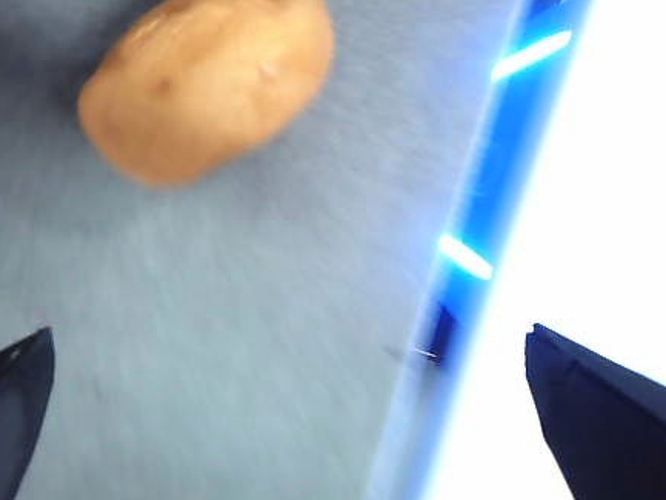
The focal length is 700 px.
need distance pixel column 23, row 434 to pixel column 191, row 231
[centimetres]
17.2
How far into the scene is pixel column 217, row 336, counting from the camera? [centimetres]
29.0
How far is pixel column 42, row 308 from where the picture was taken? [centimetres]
27.8
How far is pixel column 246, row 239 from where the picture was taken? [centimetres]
28.5
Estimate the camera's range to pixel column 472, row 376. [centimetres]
30.4
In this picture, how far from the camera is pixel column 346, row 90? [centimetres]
28.2
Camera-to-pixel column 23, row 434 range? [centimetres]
11.5
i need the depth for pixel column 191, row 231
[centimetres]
28.2
